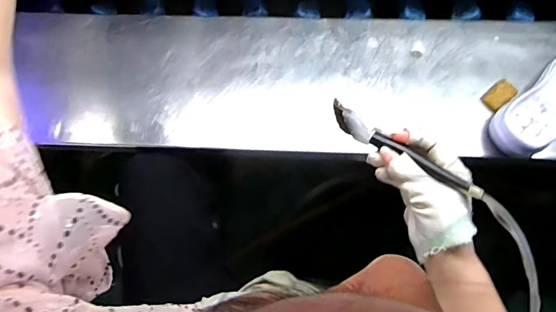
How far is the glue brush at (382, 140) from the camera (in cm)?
40.6
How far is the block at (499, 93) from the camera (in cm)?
66.4
